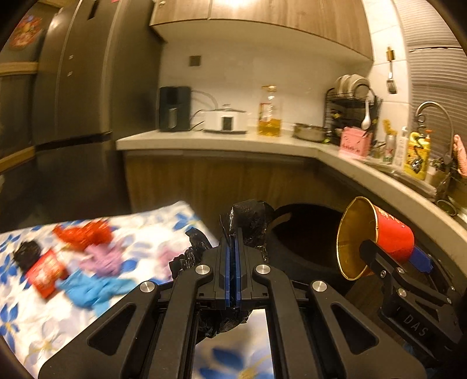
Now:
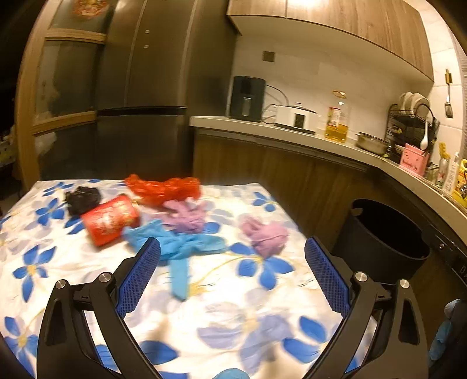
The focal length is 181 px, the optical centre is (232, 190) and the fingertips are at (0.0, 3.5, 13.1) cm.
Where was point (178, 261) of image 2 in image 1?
[100, 305]
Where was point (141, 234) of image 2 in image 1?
[69, 285]
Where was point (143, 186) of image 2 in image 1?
[66, 235]
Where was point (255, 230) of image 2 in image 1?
[170, 260]
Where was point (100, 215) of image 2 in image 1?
[37, 272]
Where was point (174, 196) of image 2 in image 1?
[92, 241]
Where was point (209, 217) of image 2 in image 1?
[127, 253]
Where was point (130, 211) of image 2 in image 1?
[57, 264]
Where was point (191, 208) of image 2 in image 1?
[110, 248]
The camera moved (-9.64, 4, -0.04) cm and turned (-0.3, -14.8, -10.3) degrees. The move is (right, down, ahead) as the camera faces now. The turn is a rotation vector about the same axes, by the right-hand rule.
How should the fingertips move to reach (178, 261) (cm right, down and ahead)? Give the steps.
In image 1: (100, 305)
Lens distortion: too large to triangulate
Depth by eye ~ 21.0 cm
Right of the camera ~ -6.9 cm
Down from the camera ~ 9.0 cm
Offset = (right, down, depth) - fingertips = (-6.9, 9.0, 21.0) - (0.0, 3.5, 13.1) = (-6.9, 5.5, 7.9) cm
Between the fingers? no
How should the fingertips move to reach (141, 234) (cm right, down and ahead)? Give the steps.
In image 1: (69, 285)
Lens distortion: too large to triangulate
Depth by eye ~ 21.1 cm
Right of the camera ~ -11.9 cm
Down from the camera ~ 5.7 cm
Offset = (right, down, depth) - fingertips = (-11.9, 5.7, 21.1) - (0.0, 3.5, 13.1) = (-11.9, 2.2, 8.0) cm
Between the fingers? no
